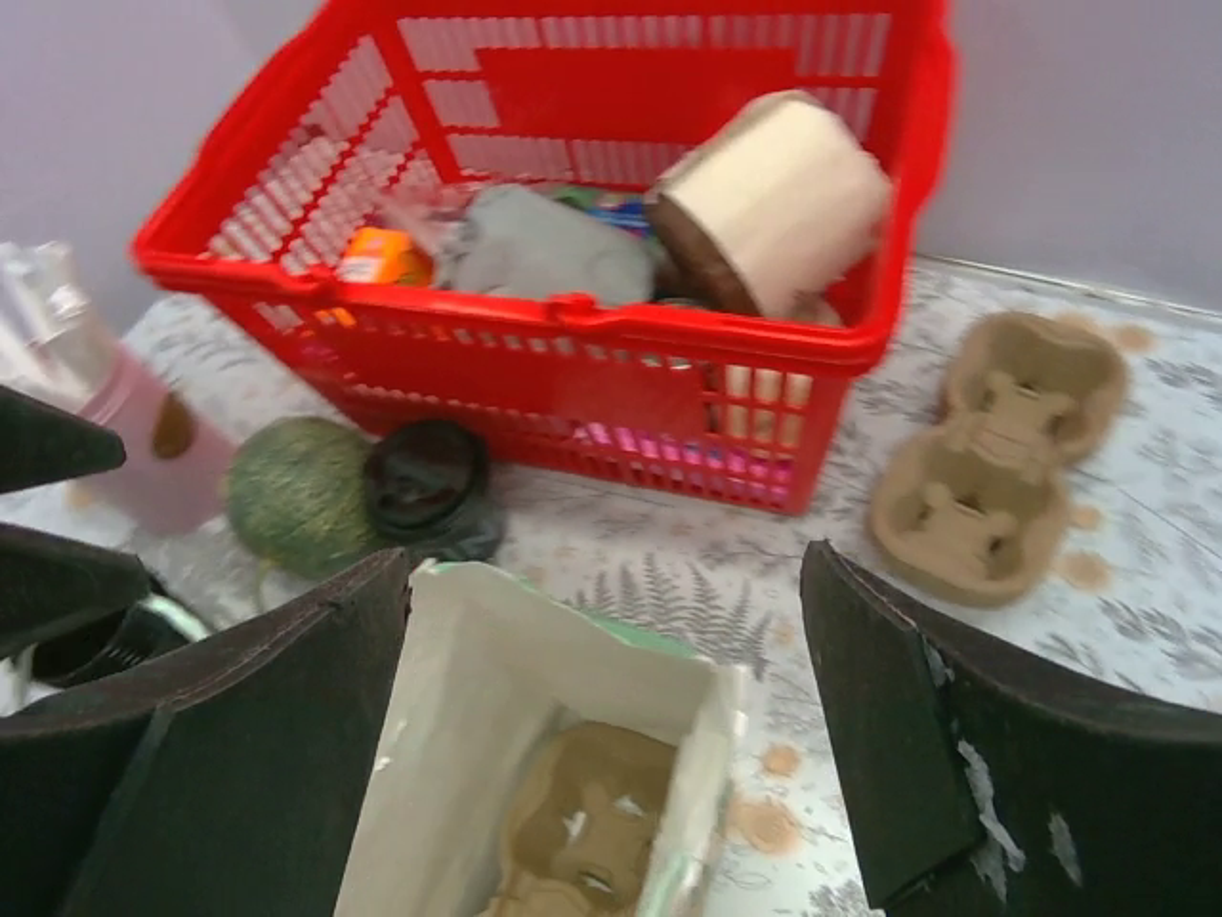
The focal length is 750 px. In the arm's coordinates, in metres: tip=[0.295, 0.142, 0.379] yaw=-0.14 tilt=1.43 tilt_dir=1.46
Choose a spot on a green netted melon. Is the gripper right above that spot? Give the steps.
Green netted melon: at (294, 497)
Spot straight below the gripper: (720, 813)
Error right in the image: about -0.259 m
Error up in the image: about 0.181 m
Image right, in the arm's axes = (cos(yaw), sin(yaw)) = (cos(-0.14), sin(-0.14)) = (0.990, -0.140)
Image up, in the arm's axes = (-sin(yaw), cos(yaw)) = (0.140, 0.990)
Move = error right * image right + error up * image up = -0.259 * (0.990, -0.140) + 0.181 * (0.140, 0.990) = (-0.231, 0.215) m
Target = tip + move = (0.295, 0.142) + (-0.231, 0.215) = (0.064, 0.357) m
Distance to move = sqrt((-0.231)^2 + 0.215^2) = 0.316 m
Lined up (within 0.02 m)? 0.316 >= 0.02, so no
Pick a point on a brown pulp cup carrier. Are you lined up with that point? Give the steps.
Brown pulp cup carrier: at (969, 511)
Spot straight below the gripper: (720, 813)
Error right in the image: about 0.178 m
Error up in the image: about 0.177 m
Image right, in the arm's axes = (cos(yaw), sin(yaw)) = (cos(-0.14), sin(-0.14)) = (0.990, -0.140)
Image up, in the arm's axes = (-sin(yaw), cos(yaw)) = (0.140, 0.990)
Move = error right * image right + error up * image up = 0.178 * (0.990, -0.140) + 0.177 * (0.140, 0.990) = (0.201, 0.150) m
Target = tip + move = (0.295, 0.142) + (0.201, 0.150) = (0.496, 0.292) m
Distance to move = sqrt(0.201^2 + 0.150^2) = 0.251 m
Lined up (within 0.02 m)? 0.251 >= 0.02, so no
